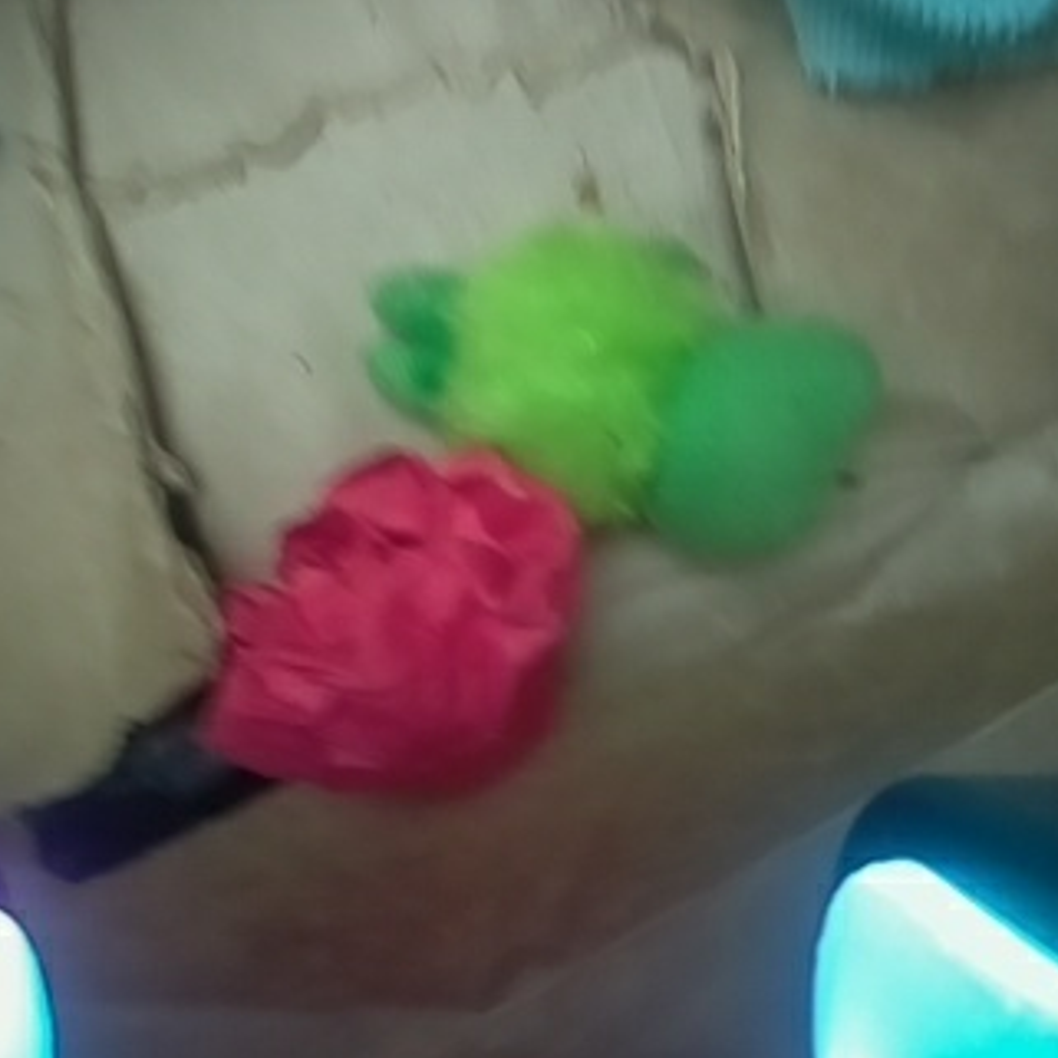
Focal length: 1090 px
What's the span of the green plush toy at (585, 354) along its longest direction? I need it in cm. 7.5 centimeters
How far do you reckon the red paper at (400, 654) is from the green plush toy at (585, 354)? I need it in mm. 51 millimeters
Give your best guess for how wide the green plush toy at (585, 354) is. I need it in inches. 1.6 inches
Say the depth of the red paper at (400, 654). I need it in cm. 15.1 centimeters
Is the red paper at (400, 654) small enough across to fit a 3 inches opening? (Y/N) Y
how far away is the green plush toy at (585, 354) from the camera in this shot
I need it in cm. 15.9 centimeters
